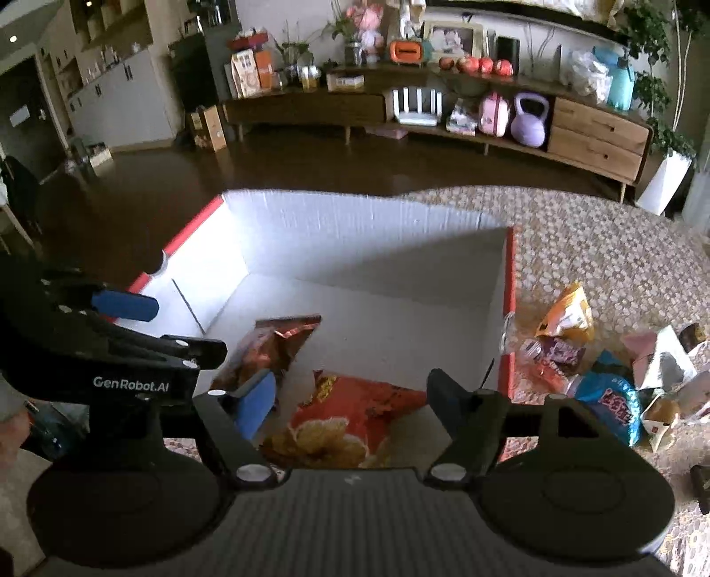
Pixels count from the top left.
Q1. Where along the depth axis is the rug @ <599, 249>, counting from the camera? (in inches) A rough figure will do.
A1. Looks like 14 in.

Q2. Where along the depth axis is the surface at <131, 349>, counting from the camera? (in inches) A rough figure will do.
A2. Looks like 4 in.

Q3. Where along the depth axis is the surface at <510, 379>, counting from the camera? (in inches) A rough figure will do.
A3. Looks like 6 in.

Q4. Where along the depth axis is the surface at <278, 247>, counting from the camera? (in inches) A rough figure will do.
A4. Looks like 13 in.

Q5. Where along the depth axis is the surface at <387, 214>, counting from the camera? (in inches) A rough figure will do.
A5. Looks like 11 in.

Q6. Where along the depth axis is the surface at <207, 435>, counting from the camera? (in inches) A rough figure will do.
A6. Looks like 3 in.

